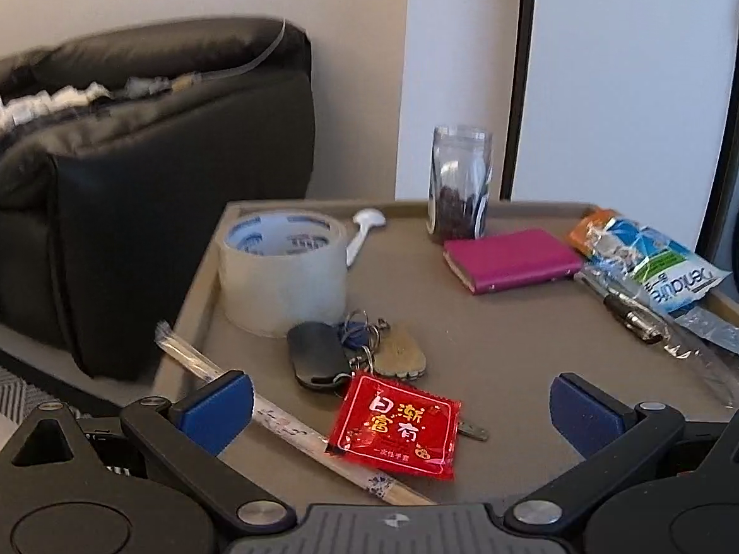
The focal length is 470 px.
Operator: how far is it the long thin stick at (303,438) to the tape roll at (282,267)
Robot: About 11.5 centimetres
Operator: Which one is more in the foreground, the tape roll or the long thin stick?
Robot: The long thin stick
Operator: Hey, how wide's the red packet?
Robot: About 5.7 centimetres
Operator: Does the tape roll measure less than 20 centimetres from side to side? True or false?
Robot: True
